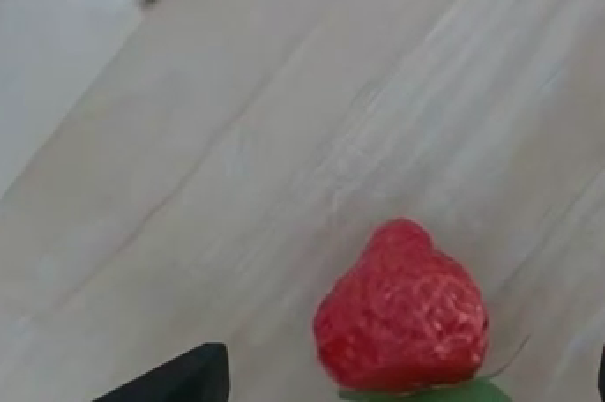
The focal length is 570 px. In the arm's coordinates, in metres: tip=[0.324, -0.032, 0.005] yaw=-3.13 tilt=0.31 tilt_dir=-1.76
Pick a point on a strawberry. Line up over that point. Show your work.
Strawberry: pixel (399, 311)
Spot straight below the gripper: (420, 371)
Gap right in the picture: about -0.005 m
Gap up in the picture: about 0.013 m
Picture right, in the arm's axes = (cos(yaw), sin(yaw)) = (cos(-3.13), sin(-3.13)) = (-1.000, -0.012)
Picture up, in the arm's axes = (-sin(yaw), cos(yaw)) = (0.012, -1.000)
Move = gap right * picture right + gap up * picture up = -0.005 * (-1.000, -0.012) + 0.013 * (0.012, -1.000) = (0.005, -0.013) m
New position = tip + move = (0.324, -0.032) + (0.005, -0.013) = (0.329, -0.045) m
Length of the move = sqrt(0.005^2 + (-0.013)^2) = 0.014 m
Lined up to begin with (within 0.02 m)? 0.014 < 0.02, so yes
